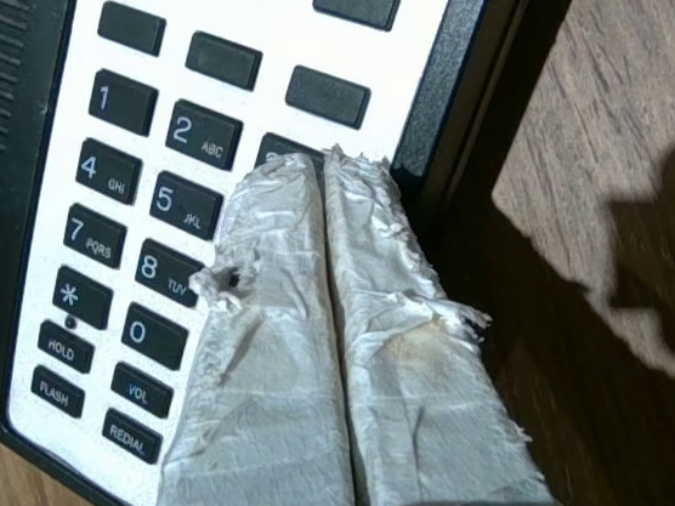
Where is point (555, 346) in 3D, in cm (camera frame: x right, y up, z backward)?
(4.6, -2.0, -17.5)

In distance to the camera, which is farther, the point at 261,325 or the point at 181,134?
the point at 181,134

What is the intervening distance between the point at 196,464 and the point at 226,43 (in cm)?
9.4

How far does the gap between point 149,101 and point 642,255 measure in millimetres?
104

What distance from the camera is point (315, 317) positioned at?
0.295 feet

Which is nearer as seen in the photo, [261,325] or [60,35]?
[261,325]

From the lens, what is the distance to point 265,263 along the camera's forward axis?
97 mm

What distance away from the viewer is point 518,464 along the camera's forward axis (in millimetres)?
77

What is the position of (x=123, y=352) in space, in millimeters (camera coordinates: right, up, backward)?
(-48, -22, -171)

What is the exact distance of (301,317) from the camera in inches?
3.53

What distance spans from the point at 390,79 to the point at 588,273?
64 millimetres

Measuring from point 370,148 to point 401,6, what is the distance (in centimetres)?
2.5

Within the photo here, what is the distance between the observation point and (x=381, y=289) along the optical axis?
9.5 centimetres

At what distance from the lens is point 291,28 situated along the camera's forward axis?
141 mm

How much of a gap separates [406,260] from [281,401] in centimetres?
2.8

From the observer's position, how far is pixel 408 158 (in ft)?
0.45

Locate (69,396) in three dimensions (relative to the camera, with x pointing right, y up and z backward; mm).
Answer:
(-64, -34, -180)

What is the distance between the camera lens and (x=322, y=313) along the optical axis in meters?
0.09

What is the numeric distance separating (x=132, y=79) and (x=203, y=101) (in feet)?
0.06

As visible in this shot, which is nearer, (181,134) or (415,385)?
(415,385)

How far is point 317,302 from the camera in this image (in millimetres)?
92
